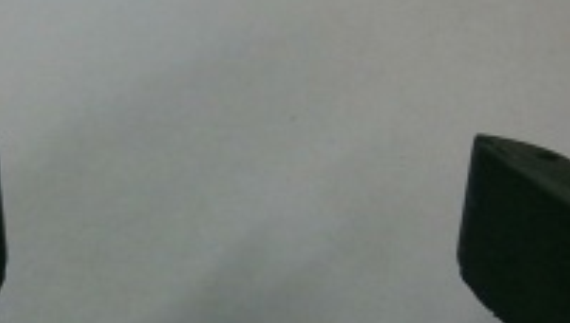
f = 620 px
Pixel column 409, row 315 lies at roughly 13.9 cm from the camera.
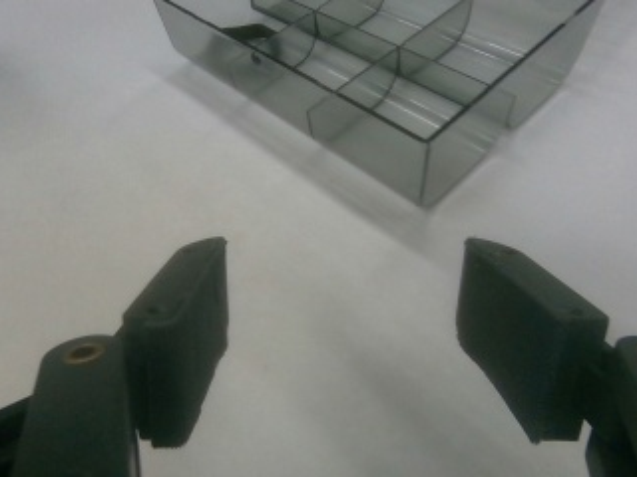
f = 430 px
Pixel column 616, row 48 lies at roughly 23.3 cm from the camera.
